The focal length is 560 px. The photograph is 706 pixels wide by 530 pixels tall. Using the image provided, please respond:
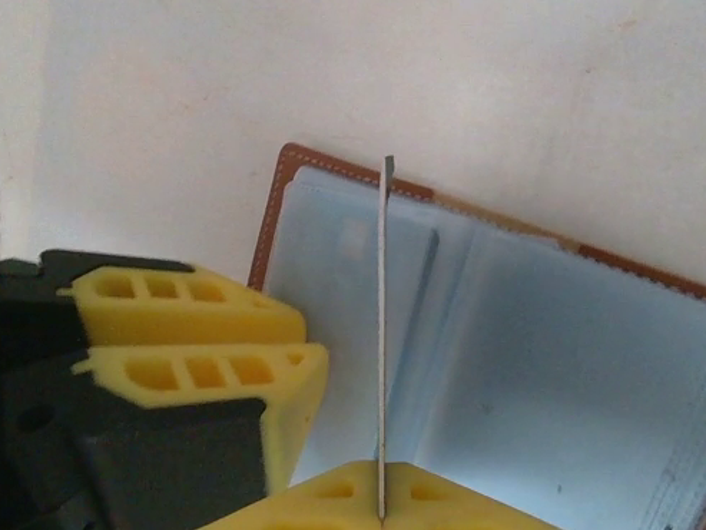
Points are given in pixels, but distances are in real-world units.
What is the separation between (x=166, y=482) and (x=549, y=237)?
0.336 feet

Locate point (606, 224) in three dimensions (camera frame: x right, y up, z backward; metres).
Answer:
(0.058, 0.009, -0.127)

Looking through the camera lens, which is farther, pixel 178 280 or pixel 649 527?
pixel 178 280

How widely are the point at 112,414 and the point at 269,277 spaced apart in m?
0.093

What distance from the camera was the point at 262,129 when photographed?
0.202 m

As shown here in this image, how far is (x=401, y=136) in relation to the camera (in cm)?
16.4

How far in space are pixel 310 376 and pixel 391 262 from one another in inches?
1.57

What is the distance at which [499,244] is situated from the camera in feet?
0.465

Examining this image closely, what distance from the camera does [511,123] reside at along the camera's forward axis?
142 mm

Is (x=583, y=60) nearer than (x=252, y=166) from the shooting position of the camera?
Yes

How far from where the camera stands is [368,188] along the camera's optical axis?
6.68 inches

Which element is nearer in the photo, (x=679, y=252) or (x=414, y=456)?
(x=679, y=252)

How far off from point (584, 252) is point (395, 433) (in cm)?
7.2

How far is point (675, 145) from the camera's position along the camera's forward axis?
11.8 cm

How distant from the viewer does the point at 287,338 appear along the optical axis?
0.552 feet

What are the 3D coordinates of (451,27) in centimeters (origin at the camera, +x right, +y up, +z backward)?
(2.7, 6.4, -15.4)

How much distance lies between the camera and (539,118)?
0.137 metres

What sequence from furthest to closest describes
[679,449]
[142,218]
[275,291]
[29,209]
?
[29,209] > [142,218] > [275,291] > [679,449]

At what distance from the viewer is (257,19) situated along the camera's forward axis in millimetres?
205

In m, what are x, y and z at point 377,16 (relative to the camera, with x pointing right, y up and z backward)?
(0.007, 0.074, -0.170)

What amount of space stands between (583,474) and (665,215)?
61mm

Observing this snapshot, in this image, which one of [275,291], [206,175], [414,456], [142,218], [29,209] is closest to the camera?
[414,456]

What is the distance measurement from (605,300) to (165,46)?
0.672ft
